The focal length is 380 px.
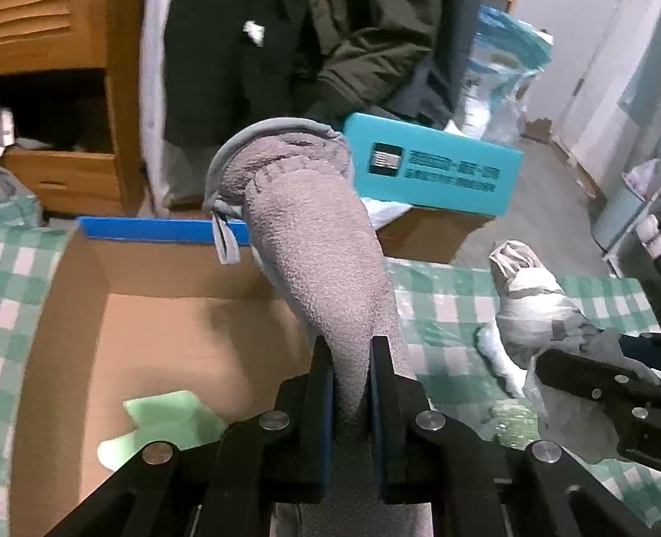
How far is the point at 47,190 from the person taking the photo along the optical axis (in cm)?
72.5

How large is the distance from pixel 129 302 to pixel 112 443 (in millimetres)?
153

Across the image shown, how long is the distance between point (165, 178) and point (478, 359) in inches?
26.12

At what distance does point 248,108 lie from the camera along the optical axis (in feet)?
1.85

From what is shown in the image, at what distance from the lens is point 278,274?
0.13 metres

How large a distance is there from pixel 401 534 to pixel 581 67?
81.82 inches

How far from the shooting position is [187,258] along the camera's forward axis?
333mm

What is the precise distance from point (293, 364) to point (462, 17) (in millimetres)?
528

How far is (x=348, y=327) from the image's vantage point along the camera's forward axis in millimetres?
115

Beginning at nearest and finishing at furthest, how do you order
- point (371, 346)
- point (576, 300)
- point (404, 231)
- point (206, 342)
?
point (371, 346), point (206, 342), point (576, 300), point (404, 231)

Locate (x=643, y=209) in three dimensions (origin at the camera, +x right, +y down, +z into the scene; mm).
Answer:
(1129, -198, 1014)

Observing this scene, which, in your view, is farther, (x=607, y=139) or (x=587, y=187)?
(x=587, y=187)

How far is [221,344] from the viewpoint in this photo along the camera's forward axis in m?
0.36

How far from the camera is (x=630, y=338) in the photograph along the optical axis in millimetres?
154

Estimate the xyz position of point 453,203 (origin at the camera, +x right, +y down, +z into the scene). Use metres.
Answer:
(0.217, -0.114, 0.640)

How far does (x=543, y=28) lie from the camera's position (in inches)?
49.37

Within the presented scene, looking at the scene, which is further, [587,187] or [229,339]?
[587,187]

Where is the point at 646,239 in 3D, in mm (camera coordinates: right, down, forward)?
(1121, -88, 1000)

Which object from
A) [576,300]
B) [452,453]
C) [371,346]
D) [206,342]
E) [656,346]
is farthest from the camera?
[576,300]

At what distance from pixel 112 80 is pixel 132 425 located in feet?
2.02

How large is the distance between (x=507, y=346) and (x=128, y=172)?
0.83m

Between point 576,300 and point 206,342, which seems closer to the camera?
point 206,342

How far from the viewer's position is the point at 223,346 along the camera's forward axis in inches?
14.02
